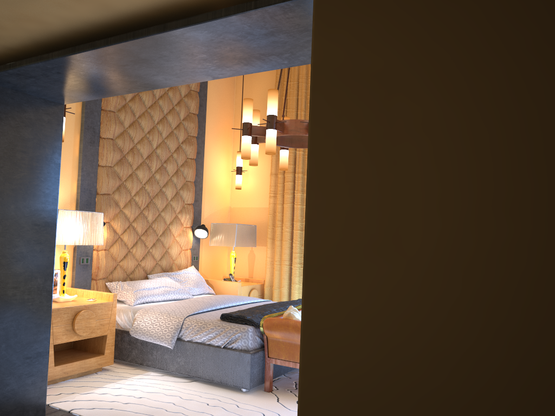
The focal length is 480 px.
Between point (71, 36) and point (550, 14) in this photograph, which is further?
point (71, 36)

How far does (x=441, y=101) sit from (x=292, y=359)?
3.22 meters

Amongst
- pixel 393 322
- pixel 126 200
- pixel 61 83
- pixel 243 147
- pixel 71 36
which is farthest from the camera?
pixel 126 200

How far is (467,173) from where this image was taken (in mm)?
863

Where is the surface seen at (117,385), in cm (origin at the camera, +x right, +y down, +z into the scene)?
(-130, 137, 392)

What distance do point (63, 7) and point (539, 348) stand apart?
213cm

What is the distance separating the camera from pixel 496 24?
2.80 ft

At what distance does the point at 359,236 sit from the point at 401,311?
16 centimetres

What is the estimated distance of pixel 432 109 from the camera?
0.90 meters

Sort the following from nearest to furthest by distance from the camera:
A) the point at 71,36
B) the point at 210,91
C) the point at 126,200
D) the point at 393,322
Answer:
the point at 393,322, the point at 71,36, the point at 126,200, the point at 210,91

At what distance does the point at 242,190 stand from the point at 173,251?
1.54m

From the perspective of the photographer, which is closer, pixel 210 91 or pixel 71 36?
pixel 71 36

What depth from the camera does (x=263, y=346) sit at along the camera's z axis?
403 cm

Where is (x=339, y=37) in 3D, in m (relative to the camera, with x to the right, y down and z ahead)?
(0.13, -0.38, 1.01)

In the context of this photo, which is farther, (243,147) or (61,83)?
(243,147)

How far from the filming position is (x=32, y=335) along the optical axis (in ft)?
10.2

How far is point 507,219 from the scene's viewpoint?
2.71ft

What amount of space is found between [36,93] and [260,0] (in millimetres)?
1909

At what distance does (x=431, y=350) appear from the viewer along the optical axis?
876 millimetres

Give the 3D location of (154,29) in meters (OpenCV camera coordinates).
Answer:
(-0.52, -0.81, 2.05)

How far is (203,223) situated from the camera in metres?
6.52

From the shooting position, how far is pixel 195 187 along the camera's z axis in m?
6.30

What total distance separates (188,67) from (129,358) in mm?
3032
